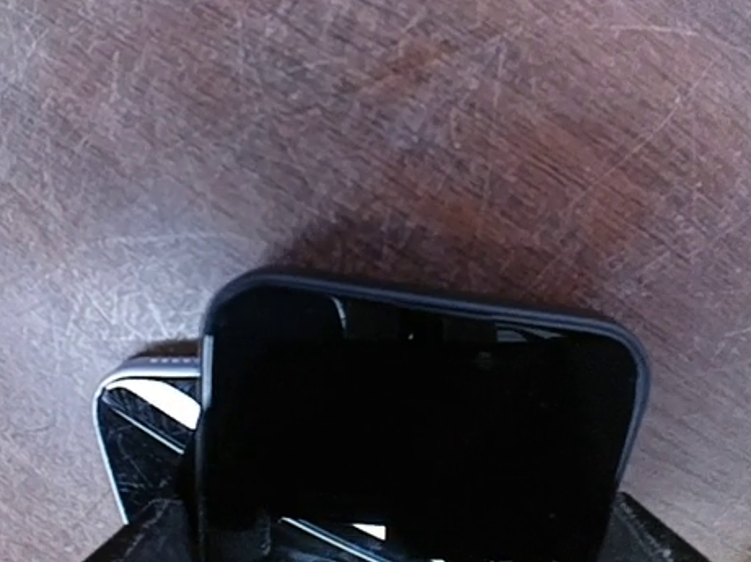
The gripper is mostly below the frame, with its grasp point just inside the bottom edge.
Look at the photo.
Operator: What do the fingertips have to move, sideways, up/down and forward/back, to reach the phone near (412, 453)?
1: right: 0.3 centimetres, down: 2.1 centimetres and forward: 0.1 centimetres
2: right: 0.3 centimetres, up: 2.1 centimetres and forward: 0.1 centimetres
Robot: 2: right: 0.3 centimetres, up: 2.1 centimetres and forward: 0.1 centimetres
